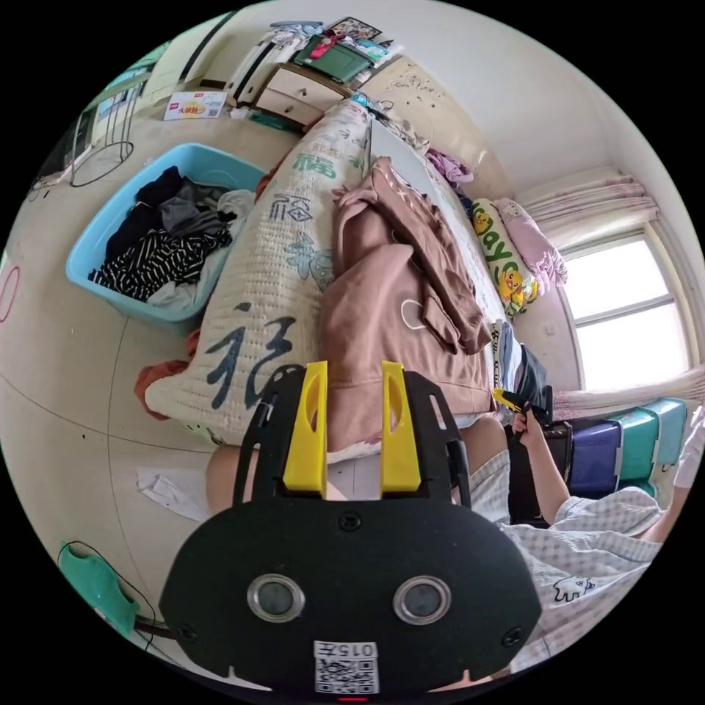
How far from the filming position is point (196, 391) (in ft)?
0.503

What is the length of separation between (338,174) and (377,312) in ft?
1.148

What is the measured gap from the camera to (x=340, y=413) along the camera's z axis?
0.583 feet

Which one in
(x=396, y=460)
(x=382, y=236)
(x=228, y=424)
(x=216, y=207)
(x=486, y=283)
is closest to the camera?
(x=396, y=460)

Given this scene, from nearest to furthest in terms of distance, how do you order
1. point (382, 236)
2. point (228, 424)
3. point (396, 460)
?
point (396, 460), point (228, 424), point (382, 236)

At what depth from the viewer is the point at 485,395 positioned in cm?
51.4

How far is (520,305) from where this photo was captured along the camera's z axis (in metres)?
1.255

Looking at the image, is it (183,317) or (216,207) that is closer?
(183,317)

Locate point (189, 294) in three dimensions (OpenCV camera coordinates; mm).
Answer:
(-389, -153, 378)

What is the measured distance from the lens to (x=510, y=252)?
1.080 meters

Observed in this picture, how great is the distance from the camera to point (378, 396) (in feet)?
0.735

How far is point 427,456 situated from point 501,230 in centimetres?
181.7

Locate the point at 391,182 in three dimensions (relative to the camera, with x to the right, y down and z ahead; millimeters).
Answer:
(97, -477, 427)

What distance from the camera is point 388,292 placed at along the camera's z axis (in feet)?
0.942

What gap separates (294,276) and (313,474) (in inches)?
8.15

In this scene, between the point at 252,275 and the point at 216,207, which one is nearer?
the point at 252,275

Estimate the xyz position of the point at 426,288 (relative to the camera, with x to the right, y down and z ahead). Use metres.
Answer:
(0.135, -0.135, 0.364)

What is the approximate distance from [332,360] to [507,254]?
5.251 feet

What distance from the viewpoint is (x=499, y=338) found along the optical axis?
757 mm

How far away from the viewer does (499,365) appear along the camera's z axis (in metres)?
0.723

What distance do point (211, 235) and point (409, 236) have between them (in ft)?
1.568

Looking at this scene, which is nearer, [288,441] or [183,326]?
[288,441]

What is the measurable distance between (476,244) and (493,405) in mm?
1183
